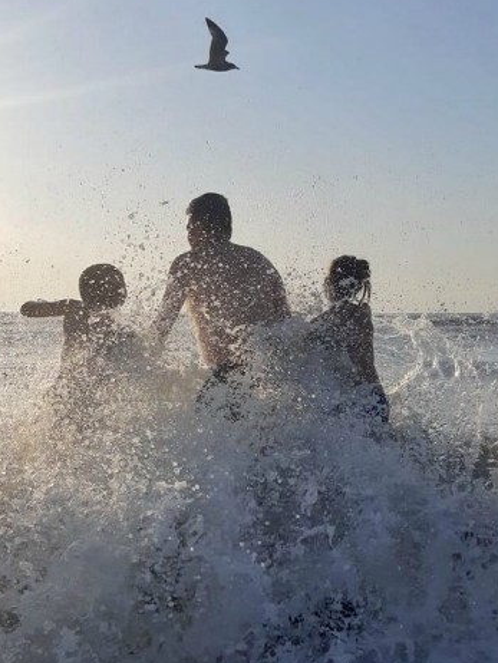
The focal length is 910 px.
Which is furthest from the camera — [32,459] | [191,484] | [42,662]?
[32,459]

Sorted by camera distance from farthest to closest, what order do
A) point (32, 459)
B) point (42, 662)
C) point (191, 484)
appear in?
1. point (32, 459)
2. point (191, 484)
3. point (42, 662)

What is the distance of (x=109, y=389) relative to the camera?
595 cm

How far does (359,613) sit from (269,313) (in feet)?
6.88

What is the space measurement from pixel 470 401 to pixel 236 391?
12.7 feet

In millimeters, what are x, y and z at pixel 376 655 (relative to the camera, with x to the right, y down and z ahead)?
(609, 1538, 4220)

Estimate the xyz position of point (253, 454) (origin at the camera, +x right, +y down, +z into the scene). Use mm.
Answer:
(24, 685, 5024)

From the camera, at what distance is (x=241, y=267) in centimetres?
579

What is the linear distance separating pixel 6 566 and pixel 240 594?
43.1 inches

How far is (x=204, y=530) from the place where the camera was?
4357mm

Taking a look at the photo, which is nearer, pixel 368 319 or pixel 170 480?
pixel 170 480

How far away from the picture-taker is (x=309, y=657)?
4079mm

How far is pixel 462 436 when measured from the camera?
6121mm

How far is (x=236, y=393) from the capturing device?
17.8 ft

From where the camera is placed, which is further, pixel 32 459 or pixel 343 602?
pixel 32 459

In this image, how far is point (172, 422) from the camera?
5.35m

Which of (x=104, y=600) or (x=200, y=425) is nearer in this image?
(x=104, y=600)

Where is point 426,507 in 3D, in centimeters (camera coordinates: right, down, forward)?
(95, 94, 484)

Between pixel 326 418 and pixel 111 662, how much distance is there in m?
2.05

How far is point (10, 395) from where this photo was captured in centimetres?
762

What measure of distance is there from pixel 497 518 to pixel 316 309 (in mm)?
1893

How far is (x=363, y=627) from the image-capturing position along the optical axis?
171 inches

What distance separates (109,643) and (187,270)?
2683mm
